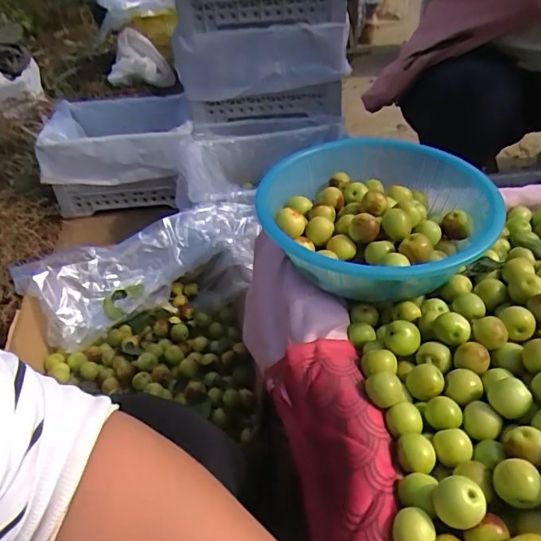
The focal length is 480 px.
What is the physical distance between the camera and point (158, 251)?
3.282 ft

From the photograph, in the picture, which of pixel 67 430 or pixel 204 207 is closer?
pixel 67 430

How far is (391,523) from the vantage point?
361 millimetres

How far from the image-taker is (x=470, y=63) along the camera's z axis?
0.932m

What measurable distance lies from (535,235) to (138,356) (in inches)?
26.98

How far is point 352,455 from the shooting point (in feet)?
1.324

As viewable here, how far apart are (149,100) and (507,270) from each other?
5.021ft

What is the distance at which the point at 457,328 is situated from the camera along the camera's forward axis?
18.36 inches

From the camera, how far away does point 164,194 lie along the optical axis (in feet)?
5.040

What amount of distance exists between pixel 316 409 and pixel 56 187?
1.403m

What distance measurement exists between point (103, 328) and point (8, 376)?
66.4cm

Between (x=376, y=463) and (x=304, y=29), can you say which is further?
(x=304, y=29)

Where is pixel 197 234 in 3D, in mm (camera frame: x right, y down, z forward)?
(-154, -77, 1013)

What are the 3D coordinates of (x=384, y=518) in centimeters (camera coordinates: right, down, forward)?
(8.8, 19.0, 36.7)

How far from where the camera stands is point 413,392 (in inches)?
17.85

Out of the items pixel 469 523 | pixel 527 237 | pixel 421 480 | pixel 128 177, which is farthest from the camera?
pixel 128 177

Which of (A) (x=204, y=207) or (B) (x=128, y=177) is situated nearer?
(A) (x=204, y=207)

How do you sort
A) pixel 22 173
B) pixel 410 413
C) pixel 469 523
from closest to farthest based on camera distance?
pixel 469 523 → pixel 410 413 → pixel 22 173

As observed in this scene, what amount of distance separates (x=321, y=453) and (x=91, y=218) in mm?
1345

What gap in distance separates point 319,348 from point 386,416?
0.098 metres

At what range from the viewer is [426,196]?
0.642 m

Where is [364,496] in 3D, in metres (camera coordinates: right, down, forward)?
(0.075, 0.179, 0.379)

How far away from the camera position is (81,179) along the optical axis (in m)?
1.502
